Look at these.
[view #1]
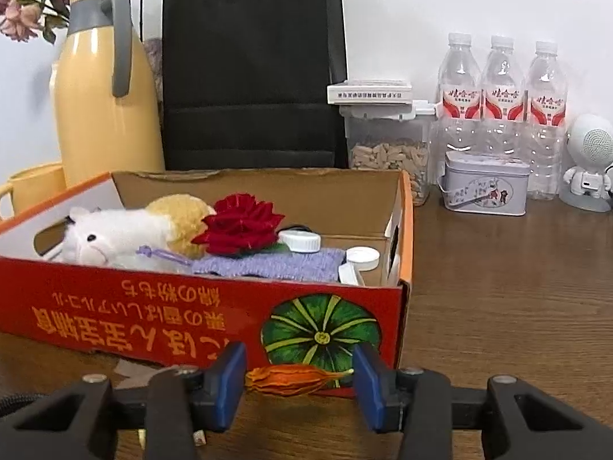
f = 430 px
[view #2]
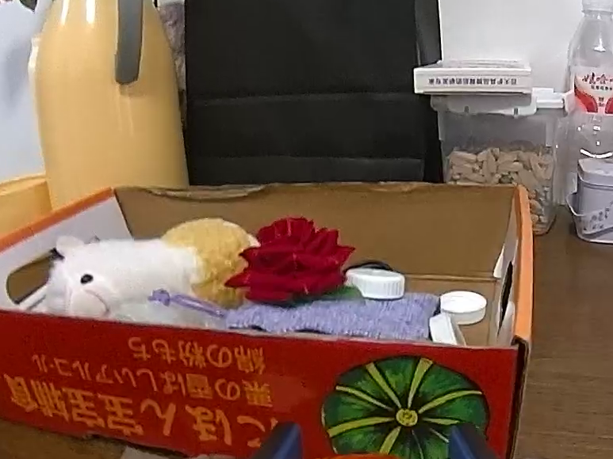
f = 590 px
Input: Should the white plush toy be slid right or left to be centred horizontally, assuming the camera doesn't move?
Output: right
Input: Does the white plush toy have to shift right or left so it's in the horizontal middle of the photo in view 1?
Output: right
